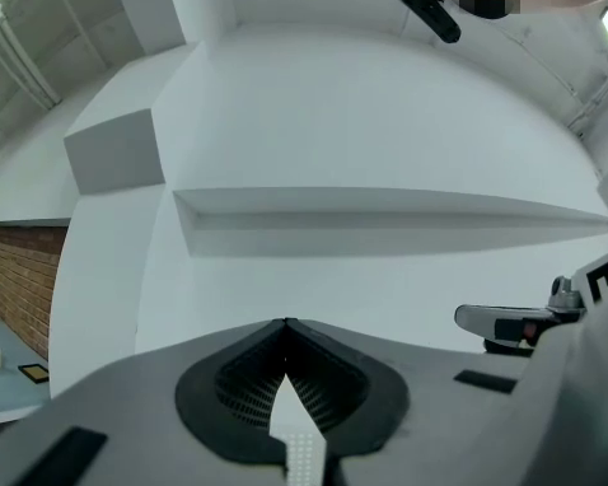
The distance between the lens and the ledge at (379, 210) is 60.7 cm.
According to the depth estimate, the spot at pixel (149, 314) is 34.4 cm from the camera.
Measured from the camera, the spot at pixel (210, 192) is 45.8 cm away.
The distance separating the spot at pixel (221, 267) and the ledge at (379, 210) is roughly 52.7 cm.
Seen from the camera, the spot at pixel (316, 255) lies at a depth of 57.7 cm.
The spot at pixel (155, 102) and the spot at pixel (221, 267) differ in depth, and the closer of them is the spot at pixel (155, 102).
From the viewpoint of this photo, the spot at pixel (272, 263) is 55.9 cm away.
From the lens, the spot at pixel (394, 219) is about 62.8 cm away.
